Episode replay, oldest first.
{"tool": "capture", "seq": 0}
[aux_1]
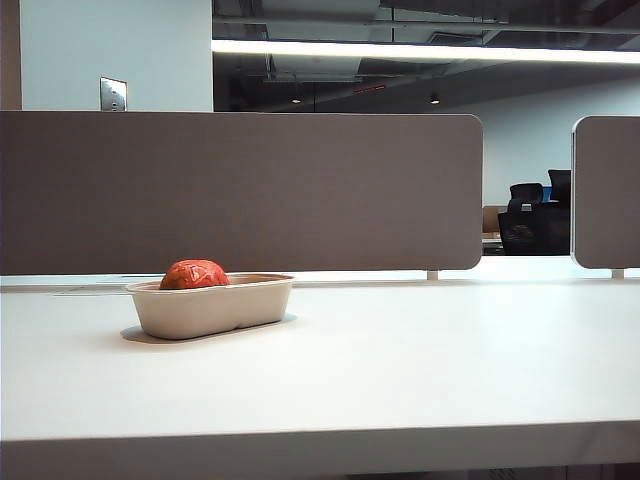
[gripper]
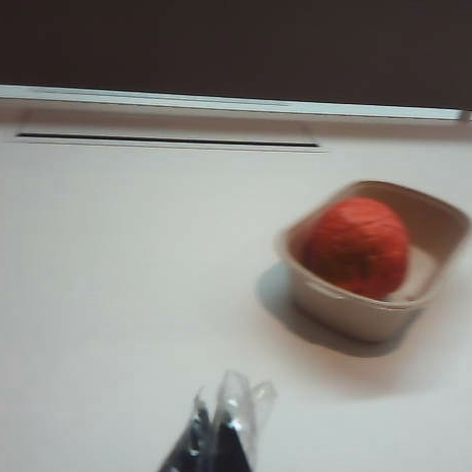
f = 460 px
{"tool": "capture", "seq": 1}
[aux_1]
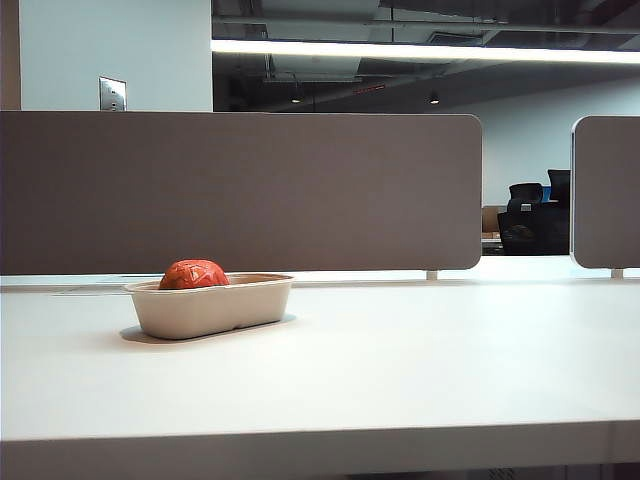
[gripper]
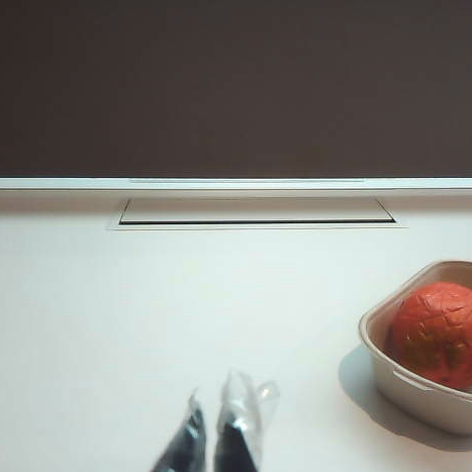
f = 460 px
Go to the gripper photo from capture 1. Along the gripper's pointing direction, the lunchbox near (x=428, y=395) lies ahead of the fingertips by 14.3 cm.
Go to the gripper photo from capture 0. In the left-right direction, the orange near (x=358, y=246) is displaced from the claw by 7.7 cm right.
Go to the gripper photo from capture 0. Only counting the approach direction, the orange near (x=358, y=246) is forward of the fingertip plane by 20.8 cm.
